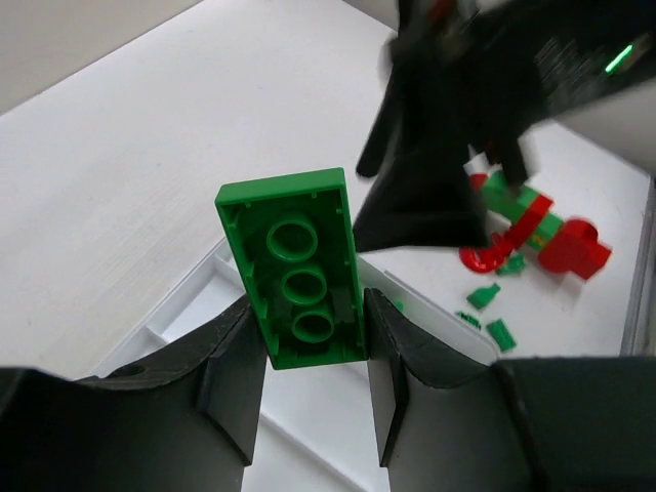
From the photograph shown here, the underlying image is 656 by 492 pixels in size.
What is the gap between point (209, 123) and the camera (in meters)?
0.470

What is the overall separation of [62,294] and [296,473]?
0.822 ft

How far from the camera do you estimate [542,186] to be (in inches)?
21.33

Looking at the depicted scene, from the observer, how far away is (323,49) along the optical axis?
0.582 m

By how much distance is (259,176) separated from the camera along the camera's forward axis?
1.475 ft

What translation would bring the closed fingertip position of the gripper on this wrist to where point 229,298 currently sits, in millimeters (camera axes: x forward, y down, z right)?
(218, 27, -88)

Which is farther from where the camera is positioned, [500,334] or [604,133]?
[604,133]

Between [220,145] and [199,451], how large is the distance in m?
0.433

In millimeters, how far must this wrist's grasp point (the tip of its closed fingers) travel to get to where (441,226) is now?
76

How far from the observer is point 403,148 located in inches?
6.81

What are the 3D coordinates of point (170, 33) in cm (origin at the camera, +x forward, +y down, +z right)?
(52.9, -29.1, -21.4)

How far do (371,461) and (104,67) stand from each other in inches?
20.54

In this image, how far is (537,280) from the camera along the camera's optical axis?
46.3 centimetres

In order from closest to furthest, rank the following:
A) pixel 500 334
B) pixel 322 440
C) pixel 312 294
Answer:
pixel 312 294 < pixel 322 440 < pixel 500 334

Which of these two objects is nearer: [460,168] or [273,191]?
[273,191]

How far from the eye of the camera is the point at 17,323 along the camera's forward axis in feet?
1.076

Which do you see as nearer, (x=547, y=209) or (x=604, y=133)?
(x=547, y=209)

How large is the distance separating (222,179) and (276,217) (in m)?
0.355

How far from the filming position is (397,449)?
0.226 ft

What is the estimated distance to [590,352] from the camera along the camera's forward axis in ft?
1.422

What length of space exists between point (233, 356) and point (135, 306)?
1.000ft

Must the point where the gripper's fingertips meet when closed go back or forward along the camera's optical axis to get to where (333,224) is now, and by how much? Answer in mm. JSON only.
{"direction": "back", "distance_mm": 41}

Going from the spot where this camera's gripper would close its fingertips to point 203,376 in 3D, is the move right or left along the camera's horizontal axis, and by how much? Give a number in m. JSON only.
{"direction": "left", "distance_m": 0.018}

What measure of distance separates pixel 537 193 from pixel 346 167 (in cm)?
21.7

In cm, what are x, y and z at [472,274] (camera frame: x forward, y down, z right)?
(44.8, 2.5, 15.8)

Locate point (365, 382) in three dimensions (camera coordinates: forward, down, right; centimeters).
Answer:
(36.1, 11.8, 3.1)

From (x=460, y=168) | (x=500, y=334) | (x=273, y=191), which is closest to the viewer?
(x=273, y=191)
